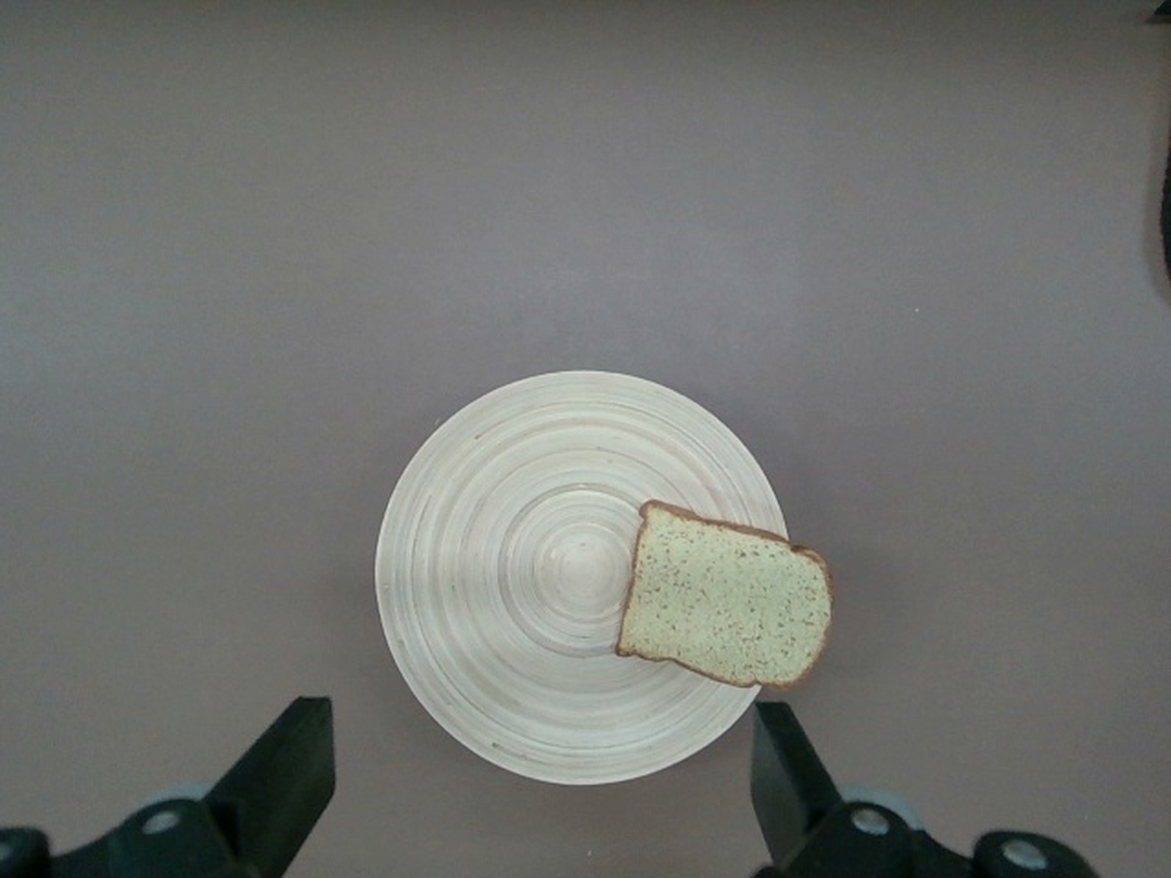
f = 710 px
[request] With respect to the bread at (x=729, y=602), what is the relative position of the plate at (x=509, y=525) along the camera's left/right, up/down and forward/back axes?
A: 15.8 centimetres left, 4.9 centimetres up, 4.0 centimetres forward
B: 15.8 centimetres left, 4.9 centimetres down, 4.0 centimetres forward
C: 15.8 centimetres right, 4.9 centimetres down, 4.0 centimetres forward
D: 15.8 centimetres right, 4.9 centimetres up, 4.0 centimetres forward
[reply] A: 15.8 centimetres left, 4.9 centimetres up, 4.0 centimetres forward
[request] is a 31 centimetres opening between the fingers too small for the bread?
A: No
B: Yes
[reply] A: No
